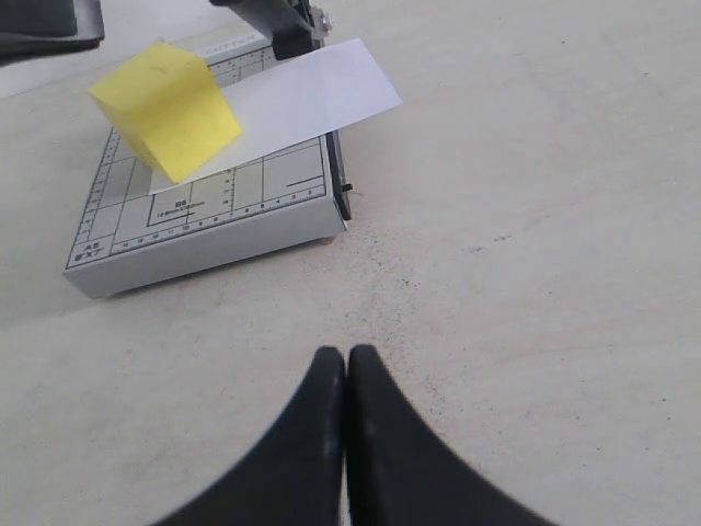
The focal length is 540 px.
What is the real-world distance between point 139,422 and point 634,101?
1.158ft

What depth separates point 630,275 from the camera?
10.58 inches

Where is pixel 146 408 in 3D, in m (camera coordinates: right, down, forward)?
(-0.112, 0.093, 0.301)

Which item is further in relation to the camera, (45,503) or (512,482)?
(45,503)

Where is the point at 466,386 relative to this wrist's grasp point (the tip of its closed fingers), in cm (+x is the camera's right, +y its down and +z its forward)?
(5.6, 3.7, 13.6)

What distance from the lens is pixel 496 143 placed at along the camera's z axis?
0.358 m

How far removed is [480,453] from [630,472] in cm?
5.8

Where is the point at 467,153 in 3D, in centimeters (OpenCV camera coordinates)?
(7.9, -5.7, 35.9)

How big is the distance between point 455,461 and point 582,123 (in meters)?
0.321

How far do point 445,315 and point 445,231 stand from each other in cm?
5.8

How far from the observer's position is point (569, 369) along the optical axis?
247mm

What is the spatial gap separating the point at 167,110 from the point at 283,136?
75 millimetres

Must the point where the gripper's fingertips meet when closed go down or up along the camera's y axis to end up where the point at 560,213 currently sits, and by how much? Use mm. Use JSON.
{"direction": "up", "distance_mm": 47}

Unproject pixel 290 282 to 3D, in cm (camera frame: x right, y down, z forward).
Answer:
(-3.5, 2.6, 33.1)

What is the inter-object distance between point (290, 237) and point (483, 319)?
128 mm

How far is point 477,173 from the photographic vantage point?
1.131ft

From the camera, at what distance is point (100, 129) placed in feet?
1.743

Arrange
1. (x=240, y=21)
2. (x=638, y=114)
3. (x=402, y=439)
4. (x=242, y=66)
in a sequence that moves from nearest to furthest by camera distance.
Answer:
(x=402, y=439) → (x=638, y=114) → (x=242, y=66) → (x=240, y=21)

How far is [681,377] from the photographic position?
23.2 centimetres

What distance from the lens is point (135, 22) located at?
23.60 inches

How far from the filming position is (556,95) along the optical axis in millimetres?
371

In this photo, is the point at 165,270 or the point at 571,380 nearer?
the point at 571,380

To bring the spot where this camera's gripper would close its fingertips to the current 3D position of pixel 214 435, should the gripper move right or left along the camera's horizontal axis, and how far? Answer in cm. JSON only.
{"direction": "left", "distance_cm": 6.8}

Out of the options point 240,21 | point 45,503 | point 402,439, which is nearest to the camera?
point 402,439

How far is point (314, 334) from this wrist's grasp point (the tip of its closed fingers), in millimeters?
182

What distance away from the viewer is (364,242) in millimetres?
335

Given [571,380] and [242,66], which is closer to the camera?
[571,380]
